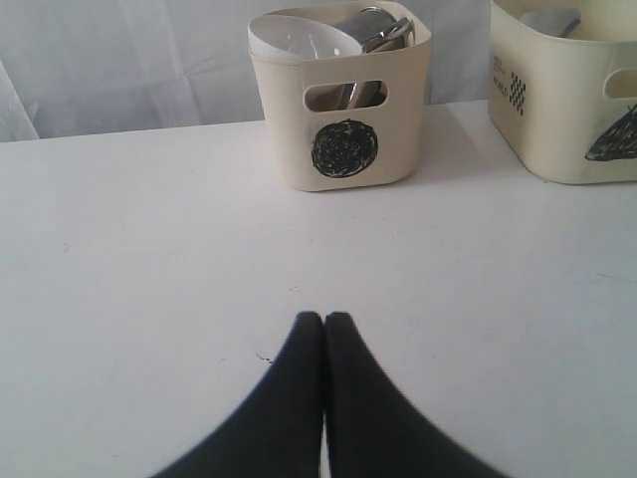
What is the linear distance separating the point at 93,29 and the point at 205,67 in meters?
0.184

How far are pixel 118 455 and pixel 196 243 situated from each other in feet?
0.766

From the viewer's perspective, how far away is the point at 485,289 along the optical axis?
1.351ft

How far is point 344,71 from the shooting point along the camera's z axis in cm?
50.3

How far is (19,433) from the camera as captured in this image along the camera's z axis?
1.065 ft

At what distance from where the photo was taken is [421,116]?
1.838ft

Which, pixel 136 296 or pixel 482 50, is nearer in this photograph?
pixel 136 296

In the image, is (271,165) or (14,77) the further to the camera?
(14,77)

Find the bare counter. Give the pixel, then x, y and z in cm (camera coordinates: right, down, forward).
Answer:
(150, 250), at (-16.9, 3.4, 50.2)

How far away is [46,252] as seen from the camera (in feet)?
1.679

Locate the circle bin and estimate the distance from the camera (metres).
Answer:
(398,130), 0.538 metres

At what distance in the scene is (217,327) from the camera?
1.300 feet

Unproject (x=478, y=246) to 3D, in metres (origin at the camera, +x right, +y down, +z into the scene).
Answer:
(0.152, 0.028, 0.462)

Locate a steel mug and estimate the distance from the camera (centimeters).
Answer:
(368, 24), 58.5 centimeters

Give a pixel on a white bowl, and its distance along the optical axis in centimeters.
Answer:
(300, 34), 59.9 centimeters

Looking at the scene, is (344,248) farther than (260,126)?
No

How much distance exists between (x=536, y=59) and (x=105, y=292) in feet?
1.602

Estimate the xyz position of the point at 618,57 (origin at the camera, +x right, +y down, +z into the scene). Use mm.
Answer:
(280, -148, 460)

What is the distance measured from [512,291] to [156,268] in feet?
1.058

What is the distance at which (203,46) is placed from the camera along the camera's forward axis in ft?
2.599

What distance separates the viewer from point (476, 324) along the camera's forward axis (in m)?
0.378
